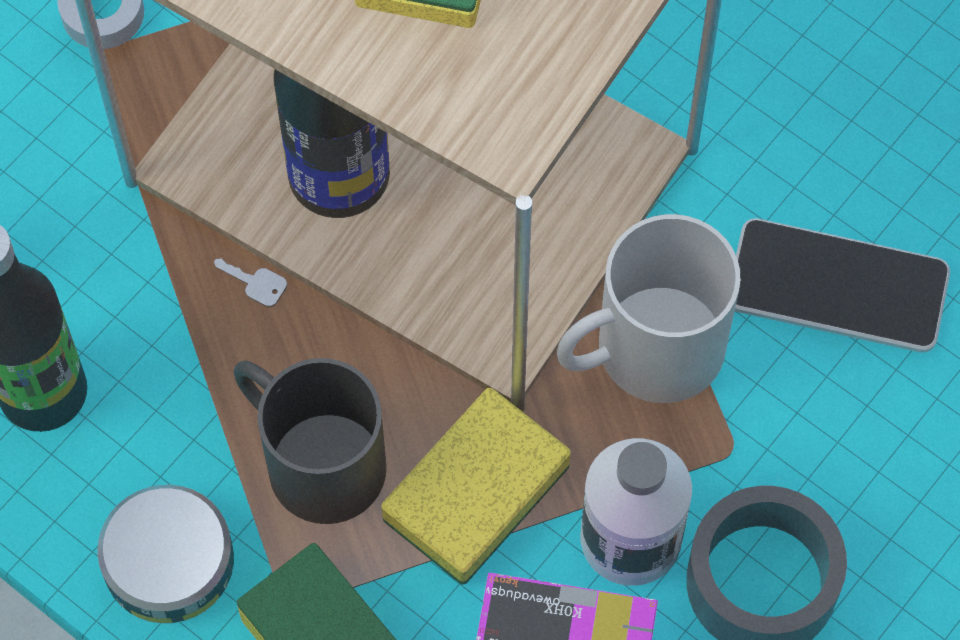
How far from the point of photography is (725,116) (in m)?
1.906

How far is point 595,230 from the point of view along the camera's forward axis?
6.093 ft

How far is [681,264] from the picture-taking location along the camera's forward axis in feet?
5.933

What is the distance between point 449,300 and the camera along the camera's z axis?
1.837 m

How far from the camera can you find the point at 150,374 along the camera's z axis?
72.04 inches

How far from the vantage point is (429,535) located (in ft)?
5.748

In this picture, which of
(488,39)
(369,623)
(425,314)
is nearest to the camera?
(488,39)

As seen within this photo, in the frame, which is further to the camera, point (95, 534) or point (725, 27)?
point (725, 27)

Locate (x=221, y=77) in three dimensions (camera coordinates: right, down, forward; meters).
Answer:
(-0.180, -0.169, 1.904)

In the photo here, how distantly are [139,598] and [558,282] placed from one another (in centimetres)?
35.3

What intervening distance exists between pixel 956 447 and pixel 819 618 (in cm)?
17.3

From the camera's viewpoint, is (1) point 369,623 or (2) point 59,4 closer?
(1) point 369,623

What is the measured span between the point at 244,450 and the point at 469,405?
0.152m

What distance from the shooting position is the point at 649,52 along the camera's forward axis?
1926 millimetres

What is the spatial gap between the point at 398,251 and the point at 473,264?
0.052 meters

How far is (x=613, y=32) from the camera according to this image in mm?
1570

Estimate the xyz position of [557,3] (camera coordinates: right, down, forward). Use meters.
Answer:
(0.045, -0.182, 1.578)

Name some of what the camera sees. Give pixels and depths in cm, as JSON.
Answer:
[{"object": "mug", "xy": [319, 434], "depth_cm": 180.6}, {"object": "bottle", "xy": [635, 511], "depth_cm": 167.2}]
